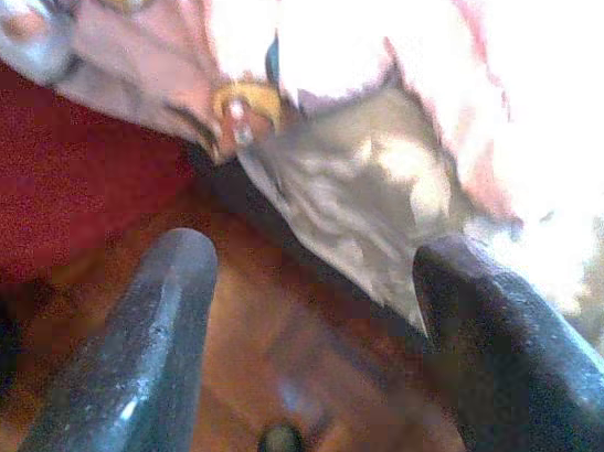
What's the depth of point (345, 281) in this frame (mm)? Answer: The depth is 609 mm.
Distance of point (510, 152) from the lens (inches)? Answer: About 12.2 in.
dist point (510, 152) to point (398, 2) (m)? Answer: Best guess: 0.130 m.
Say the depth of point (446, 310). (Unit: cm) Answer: 8.8 cm or so.
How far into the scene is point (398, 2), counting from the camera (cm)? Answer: Somewhere near 31.3 cm.
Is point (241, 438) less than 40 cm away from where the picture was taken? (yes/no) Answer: no
